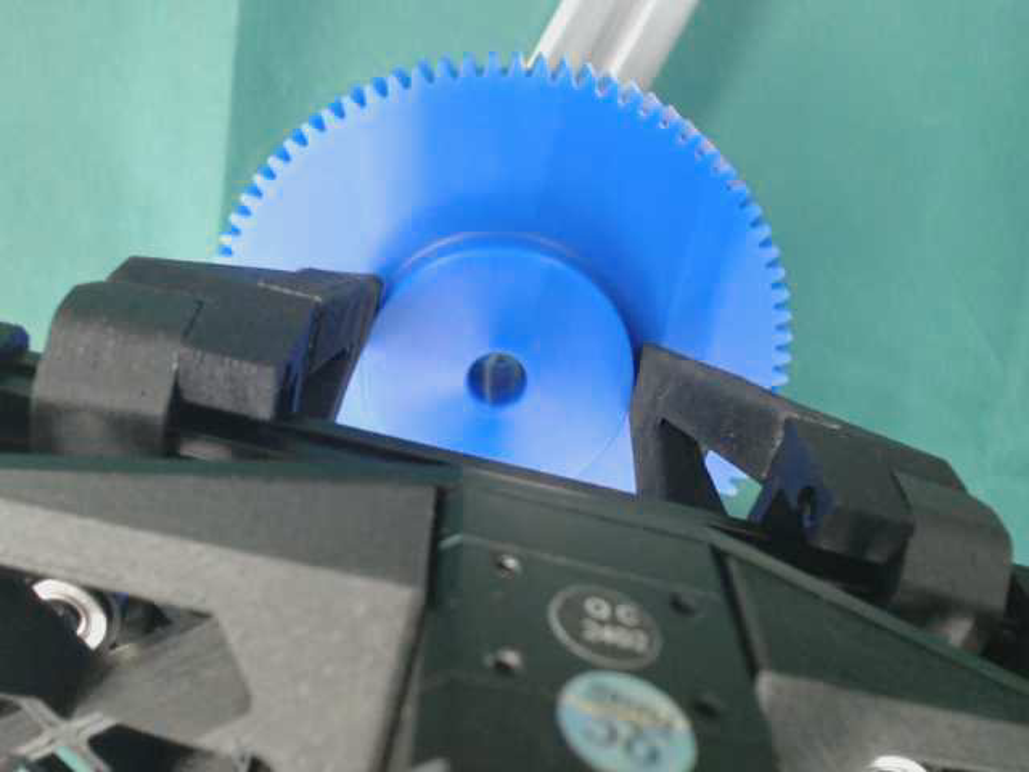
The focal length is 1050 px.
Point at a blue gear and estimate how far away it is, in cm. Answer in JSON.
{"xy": [549, 224], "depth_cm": 17.7}
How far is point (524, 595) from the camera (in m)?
0.087
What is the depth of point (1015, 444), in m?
0.290
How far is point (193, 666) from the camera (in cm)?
9.5
